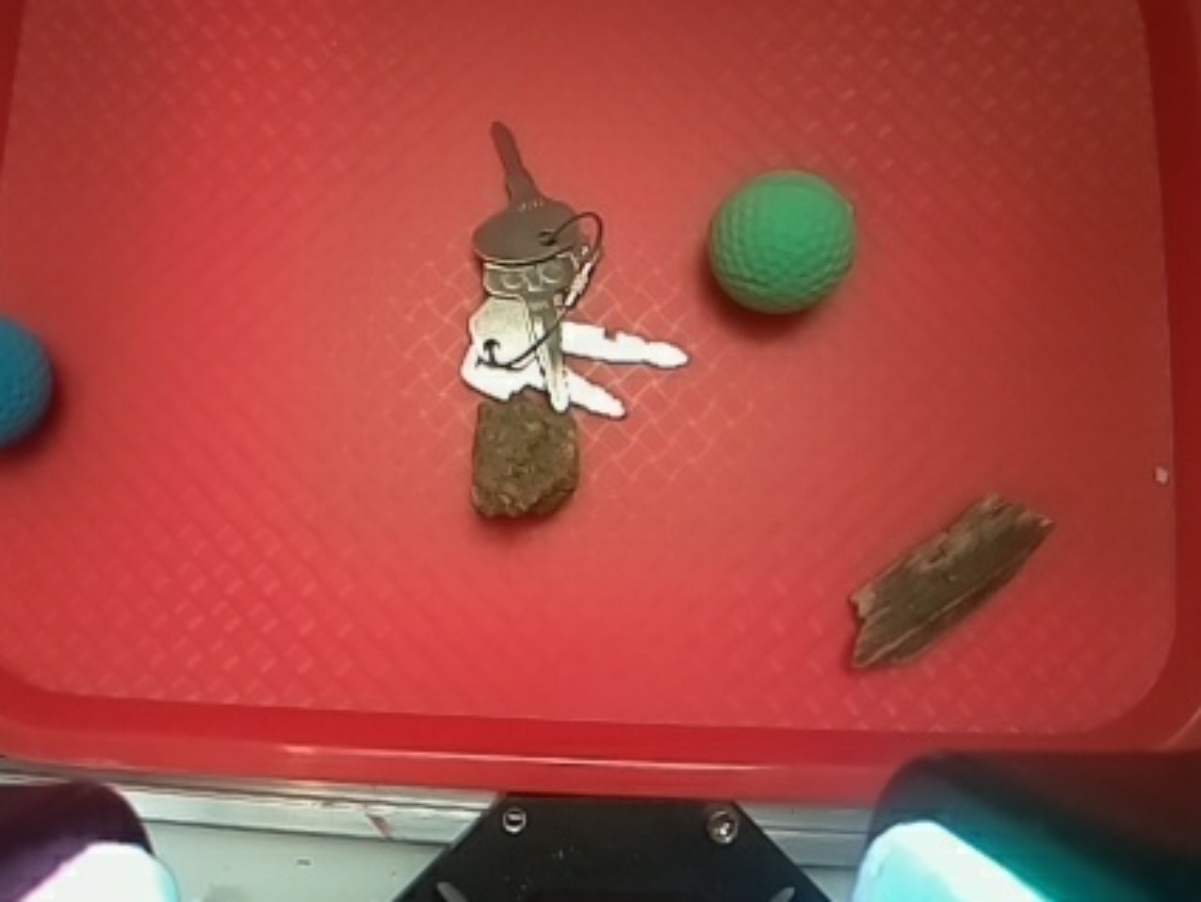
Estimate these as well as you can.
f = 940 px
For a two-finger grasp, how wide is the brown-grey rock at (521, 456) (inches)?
Best guess: 1.3 inches.

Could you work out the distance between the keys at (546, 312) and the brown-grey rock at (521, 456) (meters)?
About 0.049 meters apart.

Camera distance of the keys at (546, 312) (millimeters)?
Approximately 301 millimeters.

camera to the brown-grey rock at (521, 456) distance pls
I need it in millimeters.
The camera is 290 millimeters from the brown-grey rock at (521, 456).

